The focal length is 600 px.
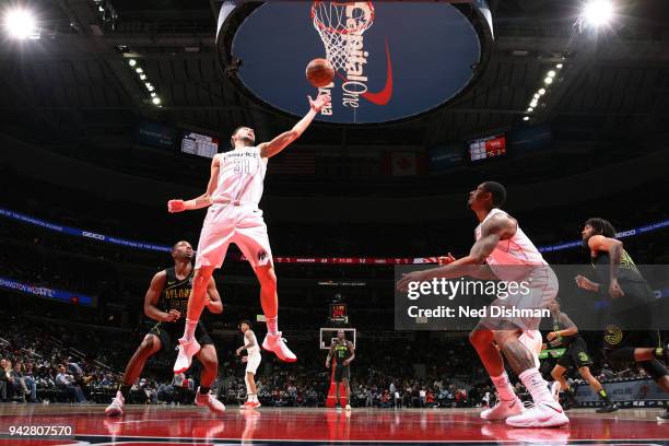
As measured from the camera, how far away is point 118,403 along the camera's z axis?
536 centimetres

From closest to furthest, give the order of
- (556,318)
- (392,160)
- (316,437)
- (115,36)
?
(316,437), (556,318), (115,36), (392,160)

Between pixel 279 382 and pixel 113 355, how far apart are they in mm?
7654

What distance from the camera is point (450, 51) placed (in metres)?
11.5

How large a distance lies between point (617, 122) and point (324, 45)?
18992mm

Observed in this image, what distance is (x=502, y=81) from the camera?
2109cm

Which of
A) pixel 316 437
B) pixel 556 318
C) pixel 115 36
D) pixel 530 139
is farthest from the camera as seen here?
pixel 530 139

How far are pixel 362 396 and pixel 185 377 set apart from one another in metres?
6.75

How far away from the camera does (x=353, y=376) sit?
28047 millimetres

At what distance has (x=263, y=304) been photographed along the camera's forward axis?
519 centimetres

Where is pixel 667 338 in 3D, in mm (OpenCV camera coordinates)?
(11586, 4014, 20844)

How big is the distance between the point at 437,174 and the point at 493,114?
22.4 feet

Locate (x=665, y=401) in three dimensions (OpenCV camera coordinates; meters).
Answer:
(6.74, 3.64, 12.21)

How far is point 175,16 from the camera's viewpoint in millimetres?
18766

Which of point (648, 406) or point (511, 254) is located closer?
point (511, 254)

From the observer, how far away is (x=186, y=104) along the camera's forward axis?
23.7 metres

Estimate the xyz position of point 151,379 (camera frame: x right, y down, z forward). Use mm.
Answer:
(-7386, 6328, 24156)

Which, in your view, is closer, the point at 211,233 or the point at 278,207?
the point at 211,233

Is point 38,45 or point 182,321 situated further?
point 38,45

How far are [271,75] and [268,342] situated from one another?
818 centimetres

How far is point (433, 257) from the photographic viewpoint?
3070 cm

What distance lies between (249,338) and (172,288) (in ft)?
20.2

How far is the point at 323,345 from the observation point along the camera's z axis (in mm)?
20641
